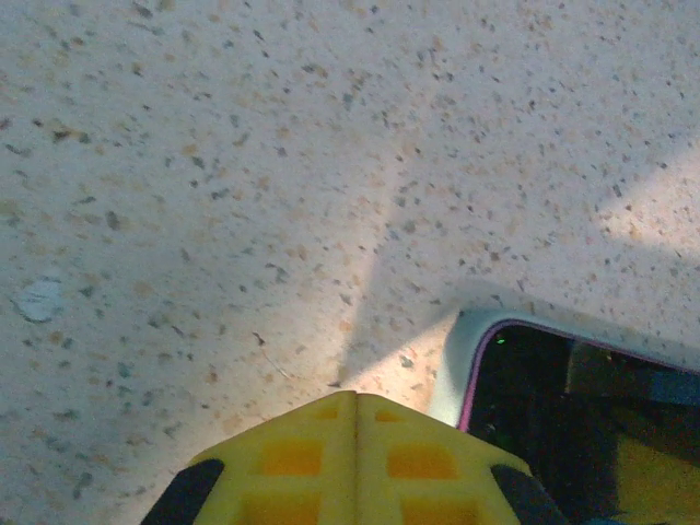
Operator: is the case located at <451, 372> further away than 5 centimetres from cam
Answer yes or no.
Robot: Yes
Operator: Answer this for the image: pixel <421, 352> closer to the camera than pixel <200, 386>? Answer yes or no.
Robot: No
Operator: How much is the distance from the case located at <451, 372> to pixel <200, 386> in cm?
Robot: 5.9
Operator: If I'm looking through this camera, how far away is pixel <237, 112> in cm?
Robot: 9.7
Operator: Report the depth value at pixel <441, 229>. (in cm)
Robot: 11.6
